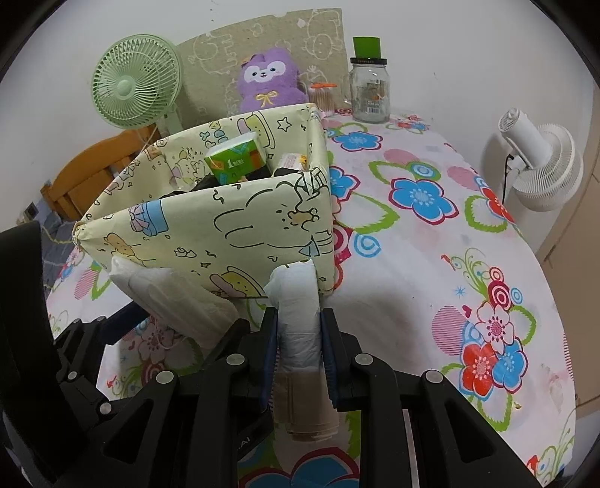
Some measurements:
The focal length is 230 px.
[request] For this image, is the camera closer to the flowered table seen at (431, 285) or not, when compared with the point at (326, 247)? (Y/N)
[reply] N
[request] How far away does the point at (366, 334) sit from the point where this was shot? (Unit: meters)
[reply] About 0.144 meters
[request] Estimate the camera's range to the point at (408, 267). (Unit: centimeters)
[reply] About 17.1 centimeters
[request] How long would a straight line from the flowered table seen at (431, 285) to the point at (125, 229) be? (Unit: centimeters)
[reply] About 21.7 centimeters
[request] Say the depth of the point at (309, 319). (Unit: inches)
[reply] About 4.4 inches
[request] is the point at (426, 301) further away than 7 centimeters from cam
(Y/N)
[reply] Y
